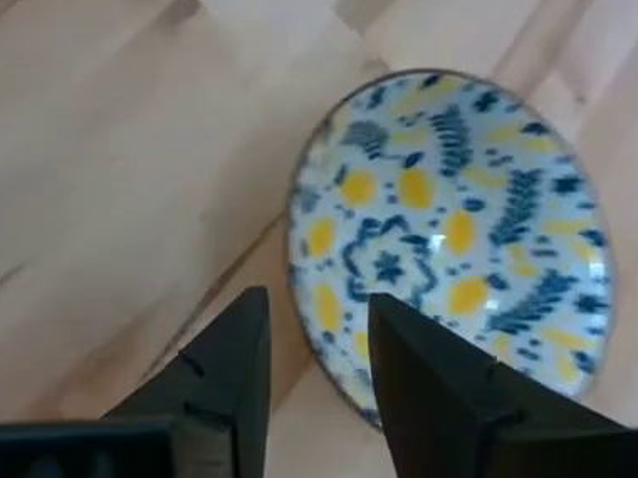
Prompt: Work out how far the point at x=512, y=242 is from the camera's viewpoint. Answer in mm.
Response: 213 millimeters

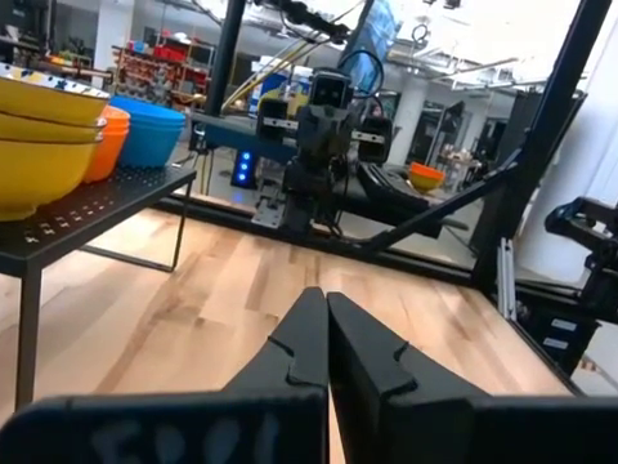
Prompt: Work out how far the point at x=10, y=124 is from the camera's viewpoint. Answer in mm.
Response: 205 millimeters

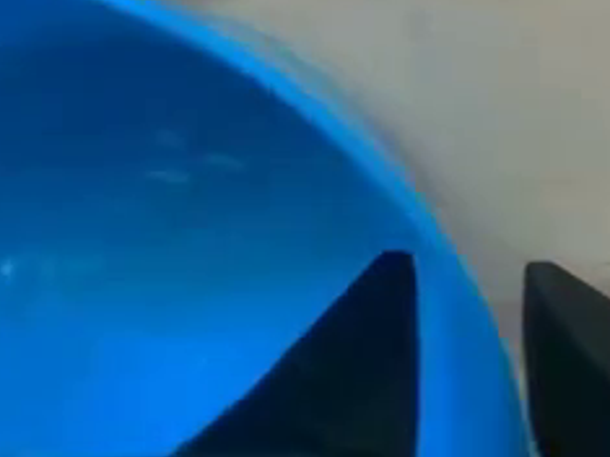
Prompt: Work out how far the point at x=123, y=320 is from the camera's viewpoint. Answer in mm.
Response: 139 millimeters

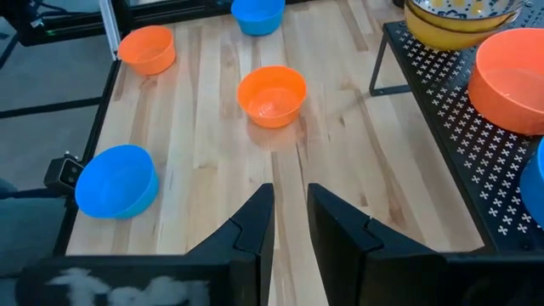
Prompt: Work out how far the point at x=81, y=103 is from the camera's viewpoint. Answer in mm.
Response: 1735 millimeters

